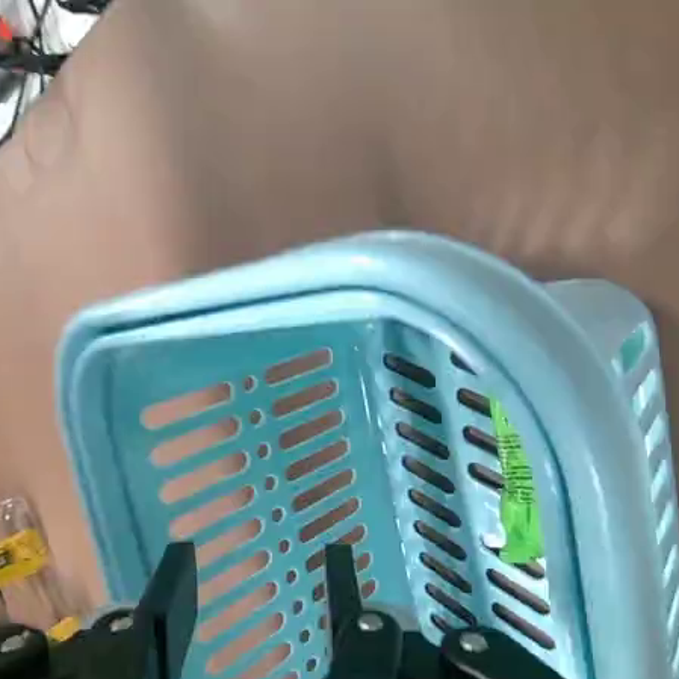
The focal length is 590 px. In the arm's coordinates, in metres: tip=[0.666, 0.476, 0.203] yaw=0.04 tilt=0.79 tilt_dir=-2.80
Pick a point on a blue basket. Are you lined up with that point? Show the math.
Blue basket: at (271, 409)
Spot straight below the gripper: (549, 380)
Gap right in the picture ≈ -0.120 m
Gap up in the picture ≈ -0.025 m
Picture right, in the arm's axes = (cos(yaw), sin(yaw)) = (cos(0.04), sin(0.04)) = (0.999, 0.040)
Picture up, in the arm's axes = (-sin(yaw), cos(yaw)) = (-0.040, 0.999)
Move = gap right · picture right + gap up · picture up = -0.120 · (0.999, 0.040) + (-0.025) · (-0.040, 0.999) = (-0.119, -0.030) m
New position = tip + move = (0.666, 0.476) + (-0.119, -0.030) = (0.547, 0.446) m
Distance to move = √((-0.119)² + (-0.030)²) = 0.123 m
Lined up (within 0.02 m)? 0.123 ≥ 0.02, so no
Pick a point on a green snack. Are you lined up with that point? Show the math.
Green snack: at (517, 505)
Spot straight below the gripper: (549, 380)
Gap right in the picture ≈ 0.005 m, ignoring height (the point only appears left of the landing spot because of the viewpoint)
Gap up in the picture ≈ -0.053 m
Picture right, in the arm's axes = (cos(yaw), sin(yaw)) = (cos(0.04), sin(0.04)) = (0.999, 0.040)
Picture up, in the arm's axes = (-sin(yaw), cos(yaw)) = (-0.040, 0.999)
Move = gap right · picture right + gap up · picture up = 0.005 · (0.999, 0.040) + (-0.053) · (-0.040, 0.999) = (0.007, -0.053) m
New position = tip + move = (0.666, 0.476) + (0.007, -0.053) = (0.673, 0.423) m
Distance to move = √(0.007² + (-0.053)²) = 0.053 m
Lined up (within 0.02 m)? 0.053 ≥ 0.02, so no
